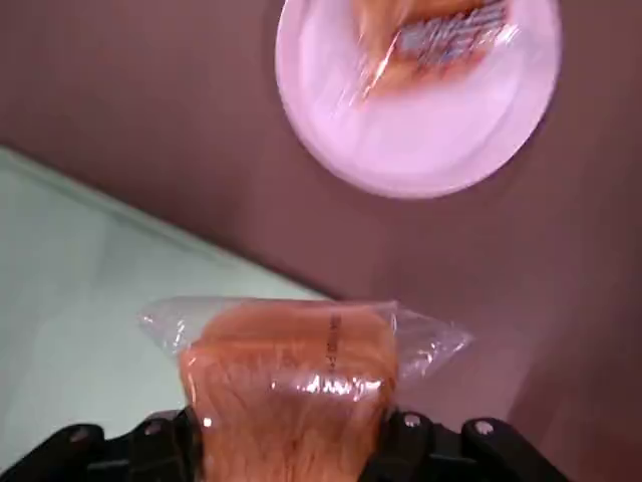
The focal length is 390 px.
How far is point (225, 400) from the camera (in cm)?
11.1
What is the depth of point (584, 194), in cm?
28.1
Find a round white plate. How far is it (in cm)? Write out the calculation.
Position in the image: (428, 141)
Edges: (282, 98), (549, 98)
Size in pixels = 549 - 282 = 267 px
Physical size ≈ 18.0 cm
Distance from the camera = focal length * physical size / size in pixels = 390 * 18.0 / 267 = 26.3 cm
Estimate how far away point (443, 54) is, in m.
0.268
